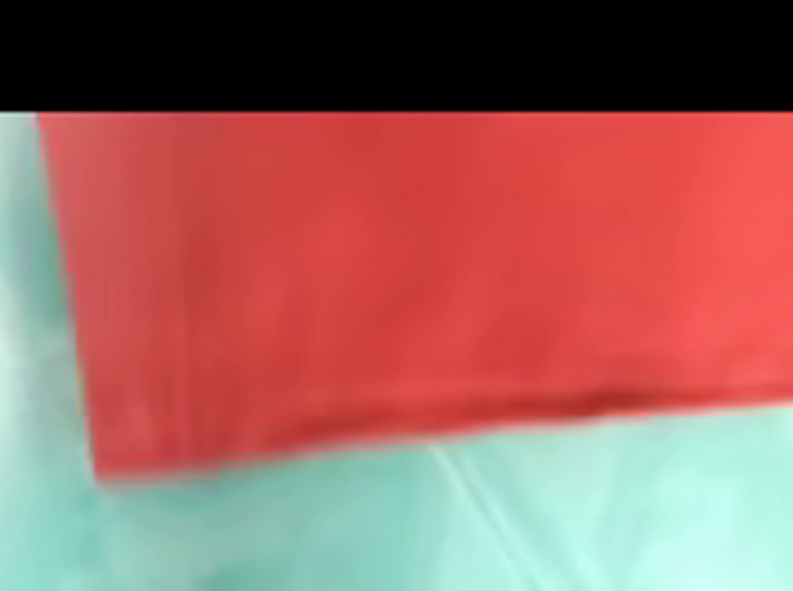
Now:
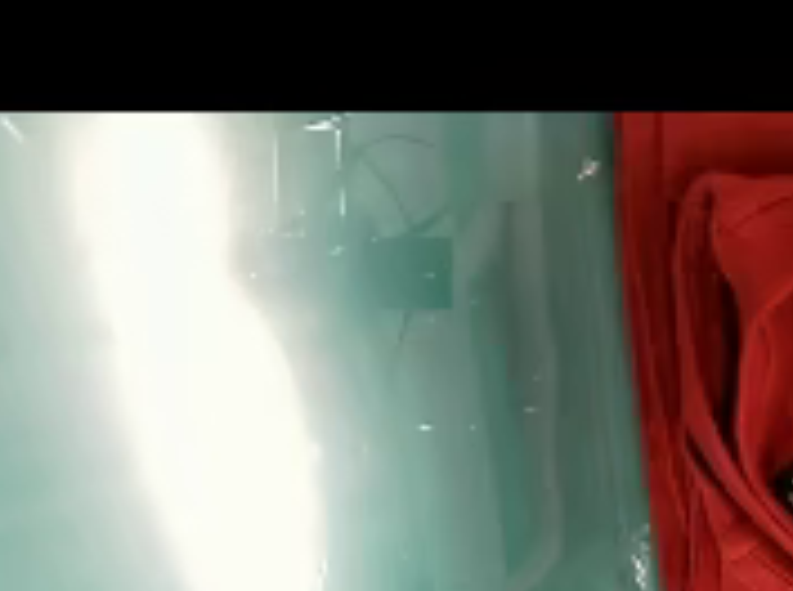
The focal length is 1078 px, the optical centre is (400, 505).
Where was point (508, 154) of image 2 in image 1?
out of view
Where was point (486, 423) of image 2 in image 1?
out of view
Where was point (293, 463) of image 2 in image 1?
out of view
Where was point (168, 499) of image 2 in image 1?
out of view
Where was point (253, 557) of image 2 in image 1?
out of view
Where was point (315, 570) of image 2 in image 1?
out of view
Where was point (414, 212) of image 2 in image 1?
out of view
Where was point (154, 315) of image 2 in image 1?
out of view
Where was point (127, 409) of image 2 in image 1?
out of view
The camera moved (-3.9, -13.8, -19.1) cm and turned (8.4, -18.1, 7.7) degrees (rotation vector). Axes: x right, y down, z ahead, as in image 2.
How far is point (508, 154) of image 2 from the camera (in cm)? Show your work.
Same point in image 1: out of view, so can't triangulate
Depth by eye ≈ 31.9 cm
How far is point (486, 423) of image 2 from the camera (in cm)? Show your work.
Same point in image 1: out of view, so can't triangulate
Depth by eye ≈ 34.7 cm
